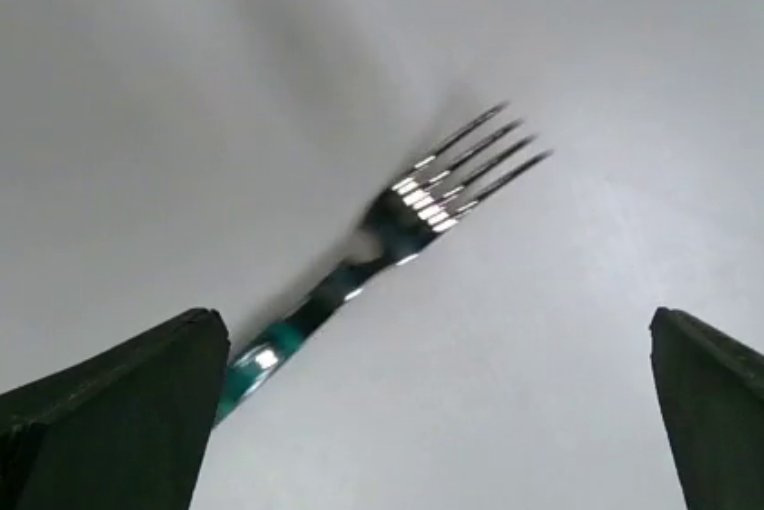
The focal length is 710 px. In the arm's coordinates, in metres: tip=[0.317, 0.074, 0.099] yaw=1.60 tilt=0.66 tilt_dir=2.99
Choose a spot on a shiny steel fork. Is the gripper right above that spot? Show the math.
Shiny steel fork: pixel (441, 189)
Where the gripper would land: (408, 229)
Offset right in the image: about 0.011 m
Offset up in the image: about 0.013 m
Image right, in the arm's axes = (cos(yaw), sin(yaw)) = (cos(1.60), sin(1.60)) = (-0.029, 1.000)
Image up, in the arm's axes = (-sin(yaw), cos(yaw)) = (-1.000, -0.029)
Move = offset right * image right + offset up * image up = 0.011 * (-0.029, 1.000) + 0.013 * (-1.000, -0.029) = (-0.013, 0.011) m
Goal = tip + move = (0.317, 0.074) + (-0.013, 0.011) = (0.304, 0.085) m
Length of the move = sqrt((-0.013)^2 + 0.011^2) = 0.017 m
Lined up (within 0.02 m)? 0.017 < 0.02, so yes
